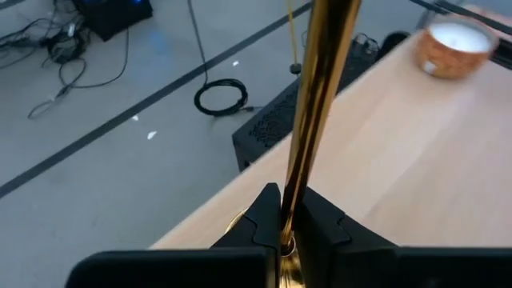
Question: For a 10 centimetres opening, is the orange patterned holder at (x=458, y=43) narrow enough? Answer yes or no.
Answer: yes

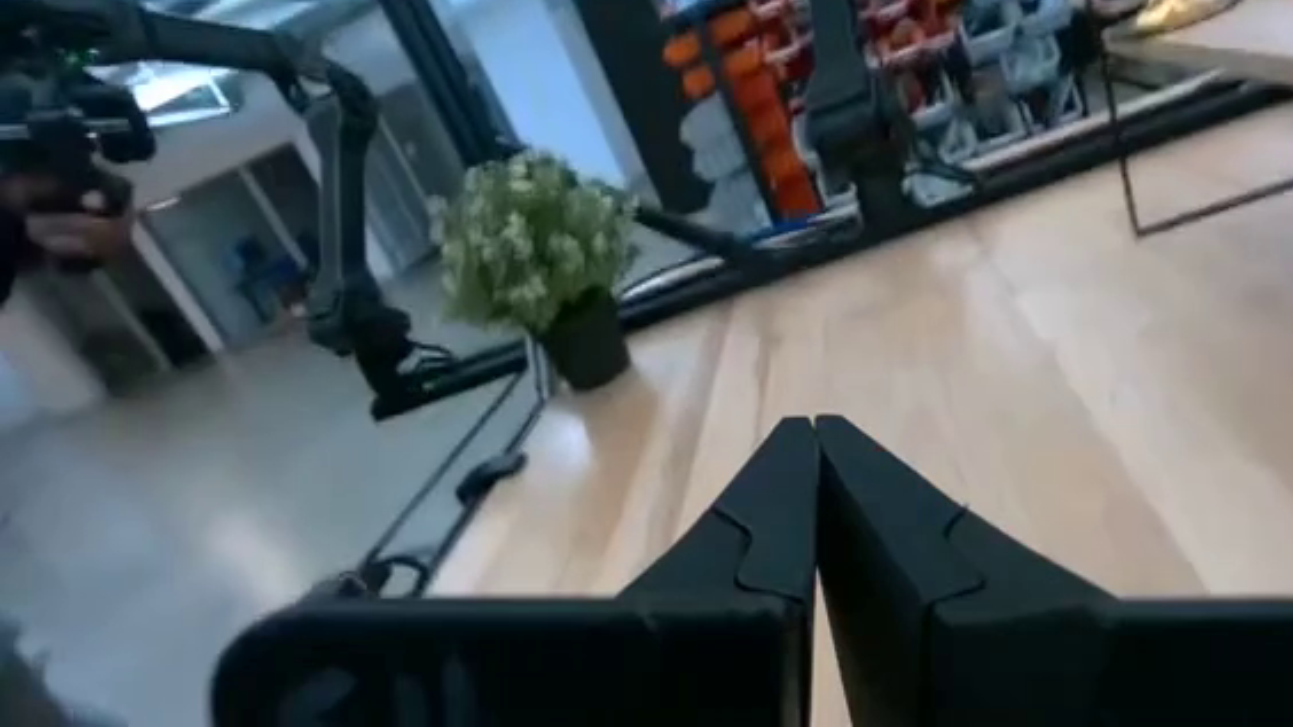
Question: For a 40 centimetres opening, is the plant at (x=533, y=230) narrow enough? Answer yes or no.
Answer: yes

